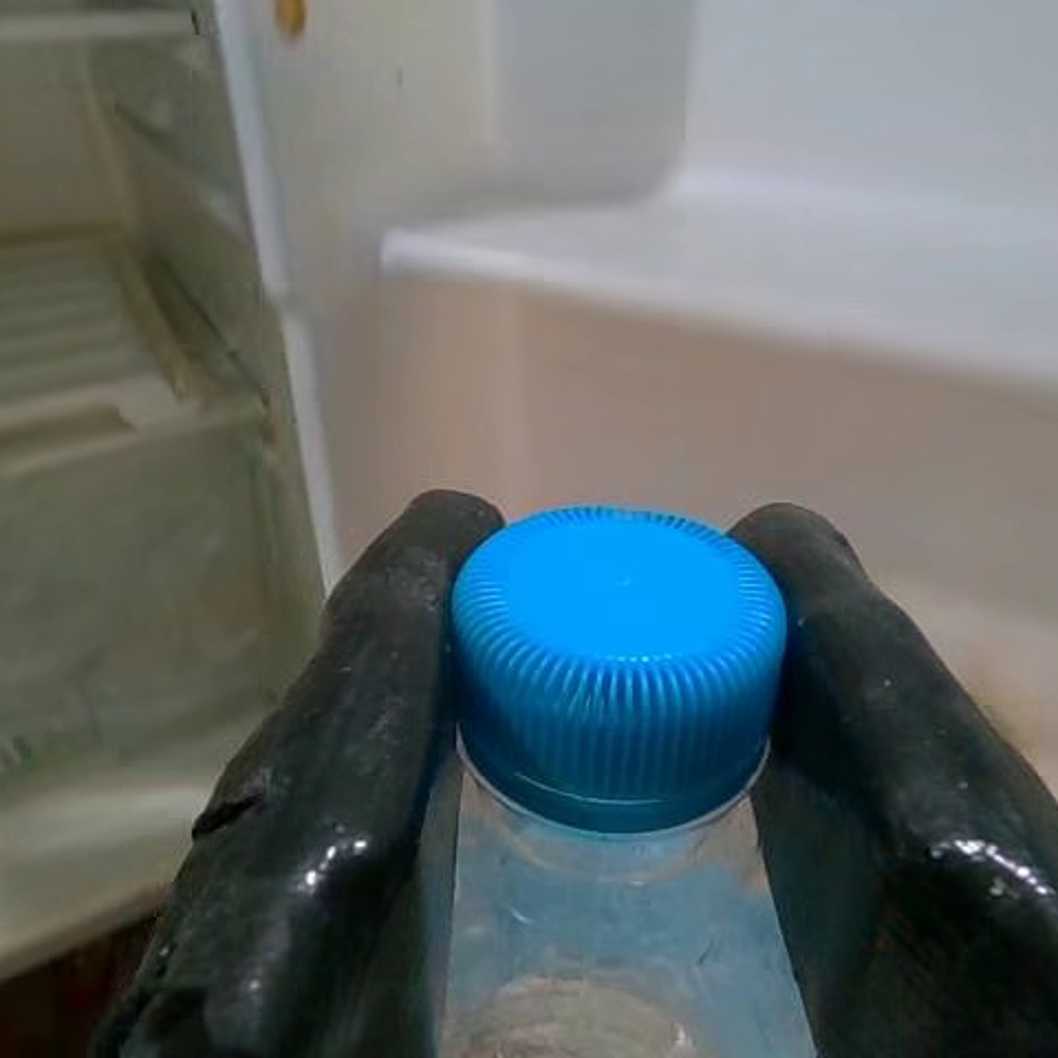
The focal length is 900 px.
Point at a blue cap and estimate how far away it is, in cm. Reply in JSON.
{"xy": [620, 633], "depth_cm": 7.3}
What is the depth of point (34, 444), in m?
0.423
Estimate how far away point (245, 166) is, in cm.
20.2
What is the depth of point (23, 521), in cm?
44.3
